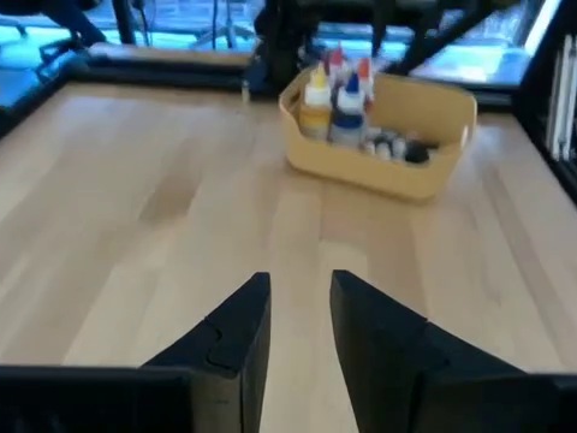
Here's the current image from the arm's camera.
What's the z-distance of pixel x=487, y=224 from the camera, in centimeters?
43.2
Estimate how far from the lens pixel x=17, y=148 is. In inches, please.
18.8
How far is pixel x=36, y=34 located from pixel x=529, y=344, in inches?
151.6
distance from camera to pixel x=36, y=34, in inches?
118.5
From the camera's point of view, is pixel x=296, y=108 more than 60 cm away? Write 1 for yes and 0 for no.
0
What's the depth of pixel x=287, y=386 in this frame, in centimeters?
28.4
